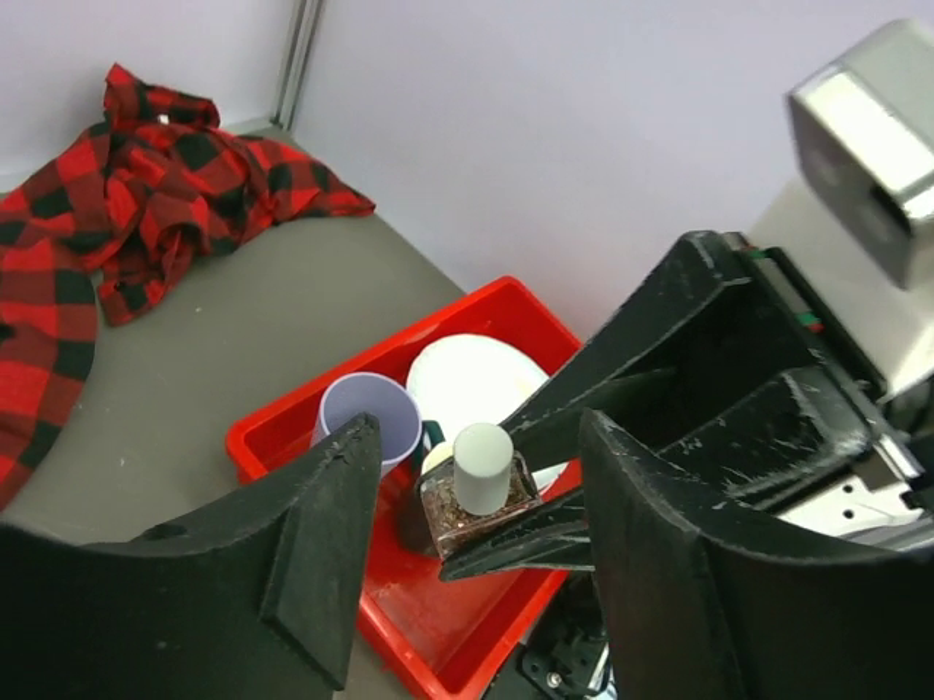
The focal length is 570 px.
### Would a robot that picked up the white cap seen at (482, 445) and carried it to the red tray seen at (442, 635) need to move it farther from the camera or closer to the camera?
farther

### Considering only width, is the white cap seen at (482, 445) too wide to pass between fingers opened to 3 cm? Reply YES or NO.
NO.

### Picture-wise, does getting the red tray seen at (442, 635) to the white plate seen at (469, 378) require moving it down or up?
up

